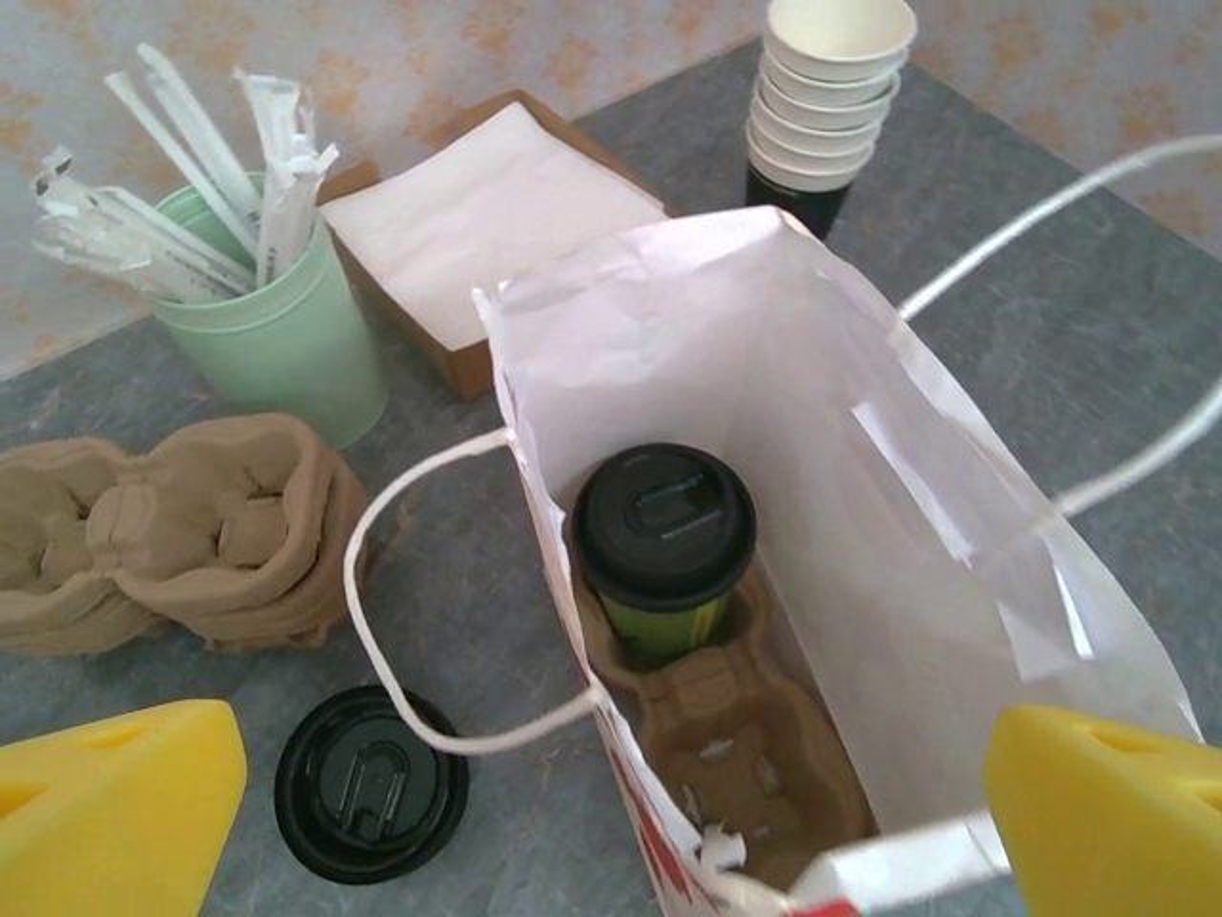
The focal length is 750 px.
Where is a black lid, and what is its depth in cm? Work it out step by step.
Position in the image: (371, 801)
Edge pixels: (294, 733), (434, 855)
Size in pixels = sqrt((434 - 294)^2 + (855 - 733)^2) = 186 px
Physical size ≈ 9.0 cm
Distance from the camera = focal length * physical size / size in pixels = 750 * 9.0 / 186 = 36.3 cm
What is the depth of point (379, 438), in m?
0.53
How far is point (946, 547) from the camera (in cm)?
25.7
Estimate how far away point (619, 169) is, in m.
0.59
